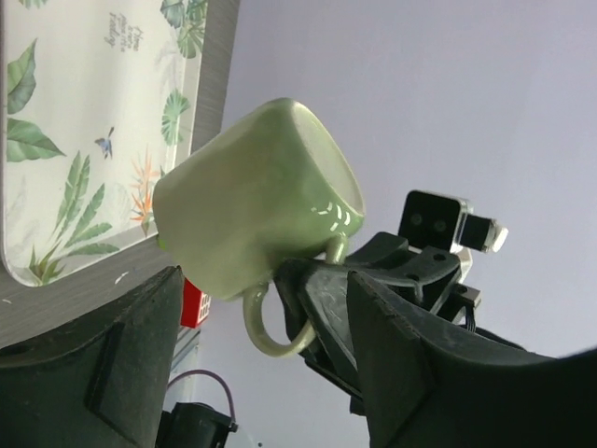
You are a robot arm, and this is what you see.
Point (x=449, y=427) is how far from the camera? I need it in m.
0.066 meters.

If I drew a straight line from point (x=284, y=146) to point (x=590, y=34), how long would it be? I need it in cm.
69.5 centimeters.

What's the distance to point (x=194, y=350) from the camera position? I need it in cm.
79.7 centimeters.

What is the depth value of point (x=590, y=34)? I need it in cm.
64.5 centimeters.

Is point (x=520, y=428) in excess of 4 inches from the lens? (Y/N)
N.

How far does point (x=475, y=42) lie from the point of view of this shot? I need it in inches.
26.3 inches.

